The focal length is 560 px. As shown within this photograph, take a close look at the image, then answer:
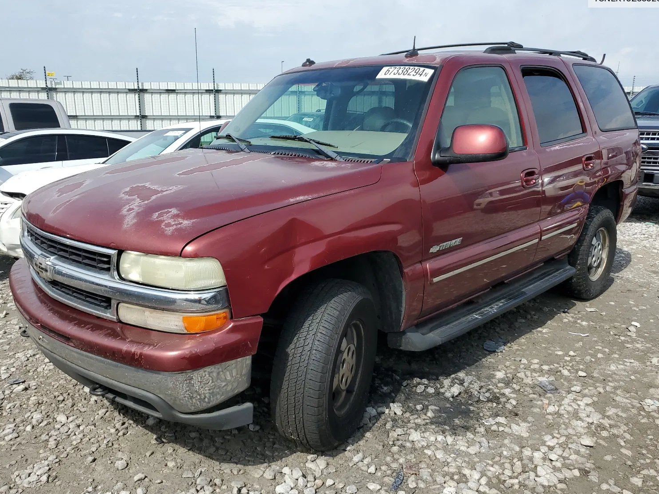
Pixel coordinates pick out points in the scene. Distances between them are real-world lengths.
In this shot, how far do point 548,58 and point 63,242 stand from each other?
11.9 feet

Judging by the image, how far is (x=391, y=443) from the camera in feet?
9.40

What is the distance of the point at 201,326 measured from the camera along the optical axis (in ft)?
7.13

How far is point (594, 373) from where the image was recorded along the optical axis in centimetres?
367

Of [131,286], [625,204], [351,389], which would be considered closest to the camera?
[131,286]

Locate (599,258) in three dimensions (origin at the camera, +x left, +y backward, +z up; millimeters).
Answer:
(-2442, -5032, -100)

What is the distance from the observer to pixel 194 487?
2541 mm

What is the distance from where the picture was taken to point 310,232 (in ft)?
7.92

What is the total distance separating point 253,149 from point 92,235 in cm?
132

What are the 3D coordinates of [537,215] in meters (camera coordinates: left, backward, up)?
(-1.43, -3.83, 0.22)

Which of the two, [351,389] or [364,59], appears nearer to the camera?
[351,389]

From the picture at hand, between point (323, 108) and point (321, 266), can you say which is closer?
point (321, 266)

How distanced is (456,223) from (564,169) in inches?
55.6

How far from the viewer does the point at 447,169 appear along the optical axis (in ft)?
10.0

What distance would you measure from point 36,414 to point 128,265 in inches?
58.9

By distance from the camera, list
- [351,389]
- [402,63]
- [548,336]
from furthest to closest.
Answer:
[548,336], [402,63], [351,389]

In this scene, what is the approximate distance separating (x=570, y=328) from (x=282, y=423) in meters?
2.81

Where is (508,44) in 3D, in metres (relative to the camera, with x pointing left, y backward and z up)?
(-1.30, -4.04, 1.47)

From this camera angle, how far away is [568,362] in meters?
3.83

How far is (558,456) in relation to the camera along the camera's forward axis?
278cm

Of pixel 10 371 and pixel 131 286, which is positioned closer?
pixel 131 286

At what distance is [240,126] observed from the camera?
376 centimetres

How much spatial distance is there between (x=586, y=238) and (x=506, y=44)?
5.66 ft
